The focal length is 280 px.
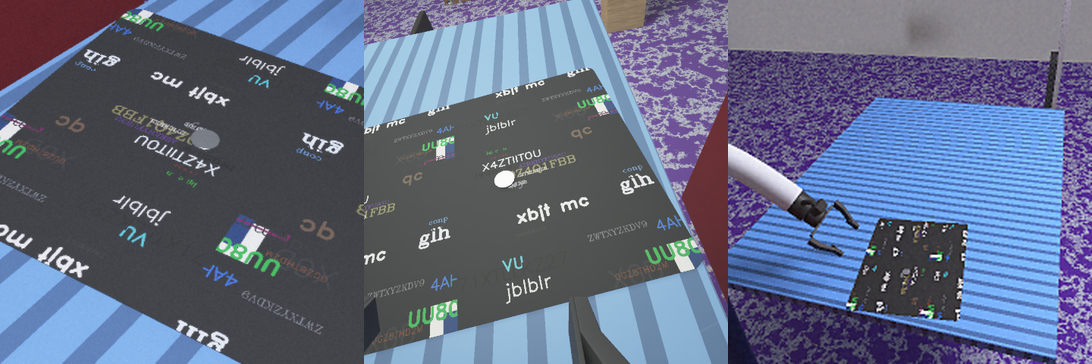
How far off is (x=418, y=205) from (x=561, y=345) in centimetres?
19.8

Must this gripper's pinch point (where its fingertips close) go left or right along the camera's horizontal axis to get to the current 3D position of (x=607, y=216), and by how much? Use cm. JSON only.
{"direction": "right", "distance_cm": 9.0}

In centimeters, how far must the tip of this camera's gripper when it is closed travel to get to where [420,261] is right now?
15.1

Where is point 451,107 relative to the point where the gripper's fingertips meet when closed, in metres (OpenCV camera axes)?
(-0.099, -0.167, 0.258)

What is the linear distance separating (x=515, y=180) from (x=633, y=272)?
14.5 cm

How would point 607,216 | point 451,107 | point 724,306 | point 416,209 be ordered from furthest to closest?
1. point 724,306
2. point 451,107
3. point 416,209
4. point 607,216

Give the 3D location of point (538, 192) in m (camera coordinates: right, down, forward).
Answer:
(-0.007, 0.010, 0.282)

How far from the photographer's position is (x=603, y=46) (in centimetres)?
41.9

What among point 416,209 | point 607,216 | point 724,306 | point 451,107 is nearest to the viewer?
point 607,216

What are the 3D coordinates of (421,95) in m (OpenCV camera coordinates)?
(-0.188, -0.130, 0.419)

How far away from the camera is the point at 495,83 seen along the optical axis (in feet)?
1.336

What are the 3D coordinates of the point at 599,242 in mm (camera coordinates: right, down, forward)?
(46, 53, 242)

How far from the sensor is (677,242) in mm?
232

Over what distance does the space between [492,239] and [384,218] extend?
0.126 metres

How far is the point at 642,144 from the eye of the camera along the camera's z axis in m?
0.299

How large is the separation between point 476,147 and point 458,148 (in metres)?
0.023

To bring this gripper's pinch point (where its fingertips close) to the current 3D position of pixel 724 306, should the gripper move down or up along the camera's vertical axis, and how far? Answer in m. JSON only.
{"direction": "down", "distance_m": 0.336}

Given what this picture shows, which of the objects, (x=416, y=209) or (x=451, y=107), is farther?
(x=451, y=107)

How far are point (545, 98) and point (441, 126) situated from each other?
14.3 centimetres

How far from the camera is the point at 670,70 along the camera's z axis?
1637 millimetres

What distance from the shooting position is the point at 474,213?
0.279m

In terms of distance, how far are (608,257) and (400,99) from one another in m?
0.383

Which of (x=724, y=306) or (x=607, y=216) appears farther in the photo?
(x=724, y=306)

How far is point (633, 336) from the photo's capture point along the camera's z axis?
7.84 inches

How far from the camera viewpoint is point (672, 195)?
25.9 cm

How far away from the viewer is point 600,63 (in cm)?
39.5
